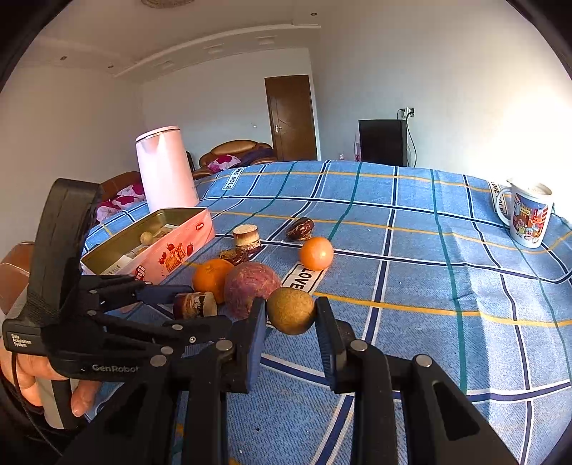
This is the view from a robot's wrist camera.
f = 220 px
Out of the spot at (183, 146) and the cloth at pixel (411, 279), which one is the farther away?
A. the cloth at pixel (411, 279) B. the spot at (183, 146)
B.
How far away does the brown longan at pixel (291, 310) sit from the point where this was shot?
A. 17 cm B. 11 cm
B.
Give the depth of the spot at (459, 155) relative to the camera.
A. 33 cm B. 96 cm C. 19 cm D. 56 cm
B.
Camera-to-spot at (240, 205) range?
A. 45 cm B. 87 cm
A.
